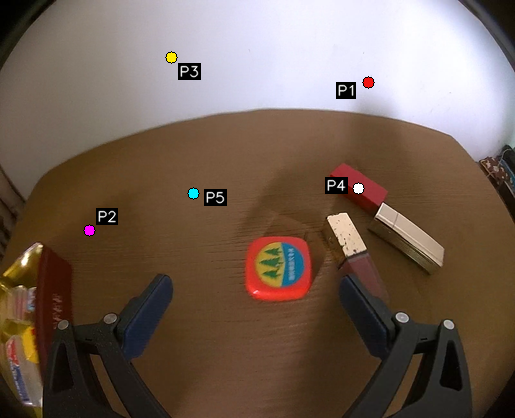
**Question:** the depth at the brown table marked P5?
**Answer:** 8.0 in

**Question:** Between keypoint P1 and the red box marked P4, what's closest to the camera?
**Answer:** The red box marked P4

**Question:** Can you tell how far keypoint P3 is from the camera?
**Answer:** 9.1 in

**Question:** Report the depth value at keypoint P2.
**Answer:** 7.2 in

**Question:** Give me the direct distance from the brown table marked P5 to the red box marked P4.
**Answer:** 6.7 in

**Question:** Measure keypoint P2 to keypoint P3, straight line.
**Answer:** 11.7 in

